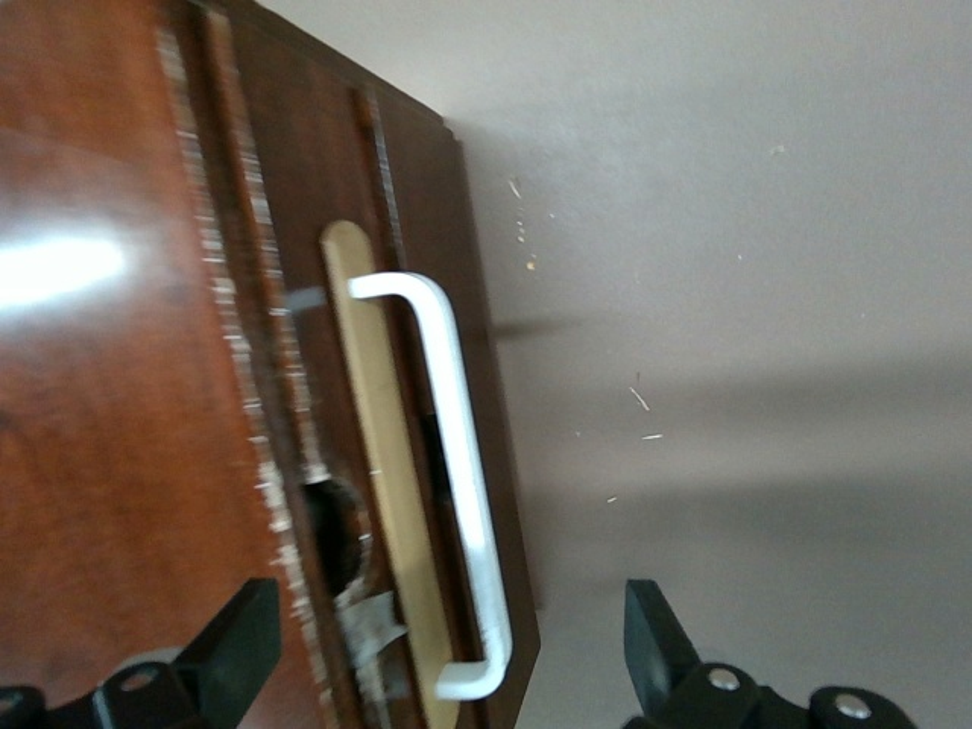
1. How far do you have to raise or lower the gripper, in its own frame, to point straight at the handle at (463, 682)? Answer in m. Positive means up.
-0.060
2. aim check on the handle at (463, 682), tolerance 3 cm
no
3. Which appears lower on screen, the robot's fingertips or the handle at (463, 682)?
the handle at (463, 682)
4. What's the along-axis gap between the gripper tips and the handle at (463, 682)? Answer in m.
0.051
